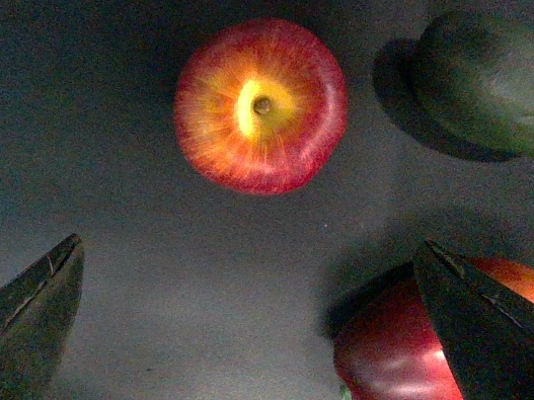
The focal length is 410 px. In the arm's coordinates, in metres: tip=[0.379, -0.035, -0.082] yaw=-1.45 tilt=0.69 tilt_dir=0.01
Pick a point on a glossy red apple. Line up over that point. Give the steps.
Glossy red apple: at (259, 115)
Going straight down, the gripper lands at: (206, 237)
Offset right in the picture ≈ 0.015 m
Offset up in the picture ≈ 0.053 m
Picture right, in the arm's axes = (cos(yaw), sin(yaw)) = (cos(-1.45), sin(-1.45)) = (0.121, -0.993)
Picture up, in the arm's axes = (-sin(yaw), cos(yaw)) = (0.993, 0.121)
Move = offset right · picture right + offset up · picture up = 0.015 · (0.121, -0.993) + 0.053 · (0.993, 0.121) = (0.054, -0.008) m
Goal = tip + move = (0.379, -0.035) + (0.054, -0.008) = (0.433, -0.043) m
Distance to move = √(0.054² + (-0.008)²) = 0.055 m
Lined up to begin with (within 0.02 m)? 0.055 ≥ 0.02, so no
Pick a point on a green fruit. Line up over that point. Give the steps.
Green fruit: at (475, 61)
Going straight down, the gripper lands at: (206, 237)
Offset right in the picture ≈ 0.124 m
Offset up in the picture ≈ 0.087 m
Picture right, in the arm's axes = (cos(yaw), sin(yaw)) = (cos(-1.45), sin(-1.45)) = (0.121, -0.993)
Picture up, in the arm's axes = (-sin(yaw), cos(yaw)) = (0.993, 0.121)
Move = offset right · picture right + offset up · picture up = 0.124 · (0.121, -0.993) + 0.087 · (0.993, 0.121) = (0.101, -0.113) m
Goal = tip + move = (0.379, -0.035) + (0.101, -0.113) = (0.480, -0.148) m
Distance to move = √(0.101² + (-0.113)²) = 0.152 m
Lined up to begin with (within 0.02 m)? 0.152 ≥ 0.02, so no
